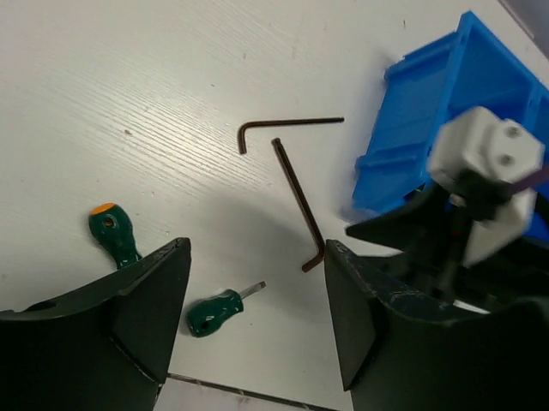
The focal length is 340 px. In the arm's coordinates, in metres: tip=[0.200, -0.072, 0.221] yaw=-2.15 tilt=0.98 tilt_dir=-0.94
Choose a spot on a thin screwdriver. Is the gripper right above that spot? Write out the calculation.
Thin screwdriver: at (207, 316)
Going straight down, the gripper lands at: (166, 226)
Error right in the image ≈ 0.034 m
Error up in the image ≈ -0.088 m
Image right, in the arm's axes = (cos(yaw), sin(yaw)) = (cos(-2.15), sin(-2.15)) = (-0.547, -0.837)
Image up, in the arm's axes = (-sin(yaw), cos(yaw)) = (0.837, -0.547)
Move = error right · image right + error up · image up = 0.034 · (-0.547, -0.837) + (-0.088) · (0.837, -0.547) = (-0.092, 0.020) m
Goal = tip + move = (0.200, -0.072) + (-0.092, 0.020) = (0.108, -0.052) m
Length of the move = √((-0.092)² + 0.020²) = 0.094 m
Lined up (within 0.02 m)? 0.094 ≥ 0.02, so no
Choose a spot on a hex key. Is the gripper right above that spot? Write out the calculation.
Hex key: at (279, 149)
Going straight down, the gripper lands at: (166, 226)
Error right in the image ≈ 0.124 m
Error up in the image ≈ 0.087 m
Image right, in the arm's axes = (cos(yaw), sin(yaw)) = (cos(-2.15), sin(-2.15)) = (-0.547, -0.837)
Image up, in the arm's axes = (-sin(yaw), cos(yaw)) = (0.837, -0.547)
Move = error right · image right + error up · image up = 0.124 · (-0.547, -0.837) + 0.087 · (0.837, -0.547) = (0.005, -0.151) m
Goal = tip + move = (0.200, -0.072) + (0.005, -0.151) = (0.205, -0.223) m
Length of the move = √(0.005² + (-0.151)²) = 0.151 m
Lined up (within 0.02 m)? 0.151 ≥ 0.02, so no
